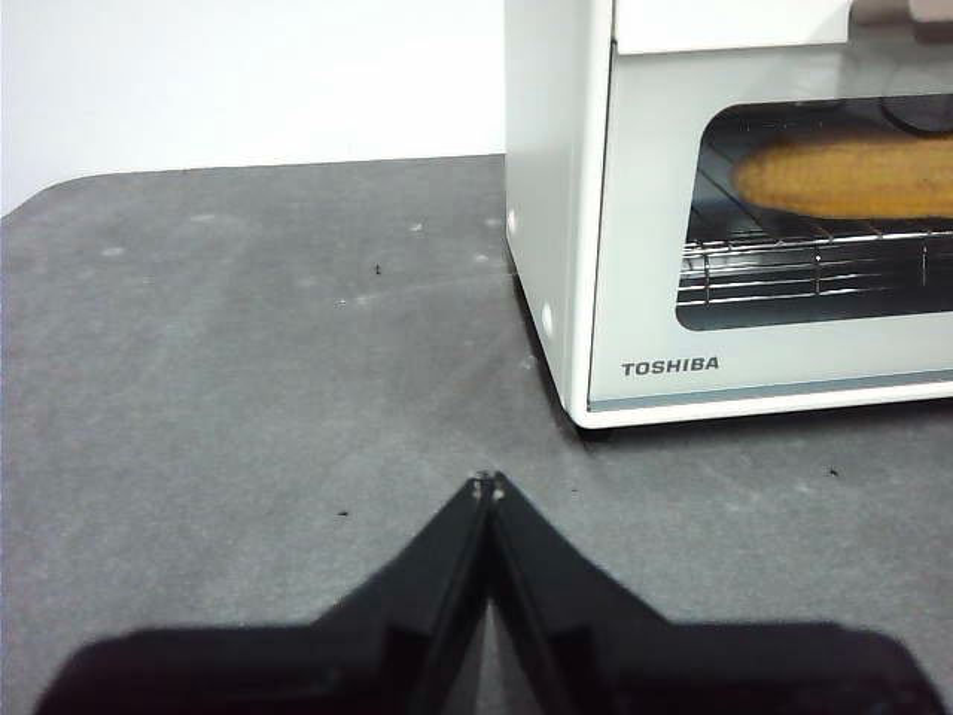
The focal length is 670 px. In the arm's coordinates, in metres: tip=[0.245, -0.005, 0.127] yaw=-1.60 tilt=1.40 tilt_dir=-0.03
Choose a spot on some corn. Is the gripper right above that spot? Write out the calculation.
Corn: pixel (849, 178)
Where the gripper would land: below the picture
Offset right in the picture ≈ 0.127 m
Offset up in the picture ≈ 0.146 m
Picture right, in the arm's axes = (cos(yaw), sin(yaw)) = (cos(-1.60), sin(-1.60)) = (-0.029, -1.000)
Picture up, in the arm's axes = (-sin(yaw), cos(yaw)) = (1.000, -0.029)
Move = offset right × picture right + offset up × picture up = 0.127 × (-0.029, -1.000) + 0.146 × (1.000, -0.029) = (0.142, -0.131) m
New position = tip + move = (0.245, -0.005) + (0.142, -0.131) = (0.387, -0.136) m
Length of the move = √(0.142² + (-0.131)²) = 0.193 m
Lined up (within 0.02 m)? 0.193 ≥ 0.02, so no
